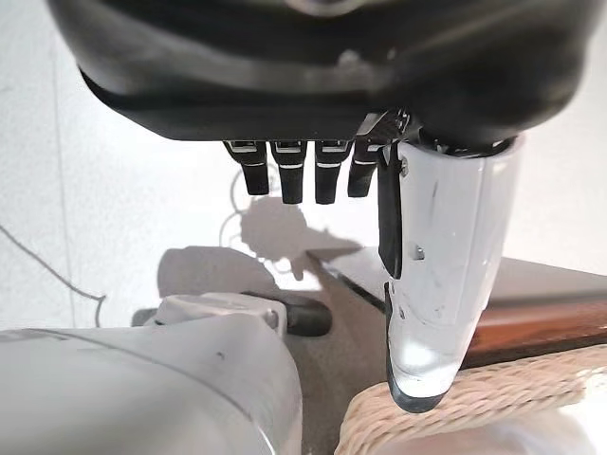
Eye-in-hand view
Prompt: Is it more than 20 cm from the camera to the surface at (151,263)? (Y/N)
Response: Y.

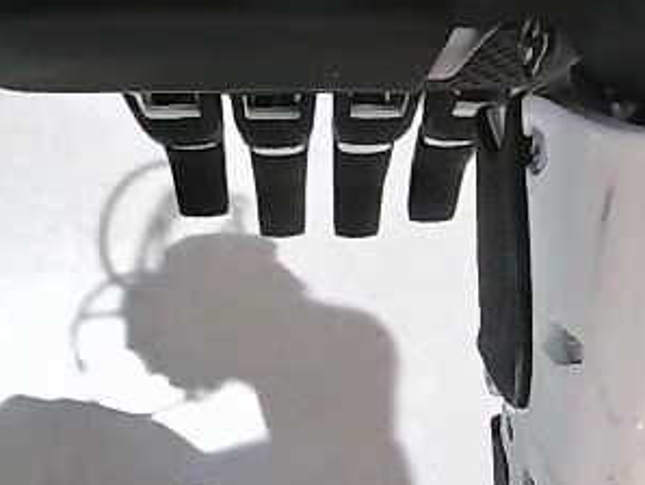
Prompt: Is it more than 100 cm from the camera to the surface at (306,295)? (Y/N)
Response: N.

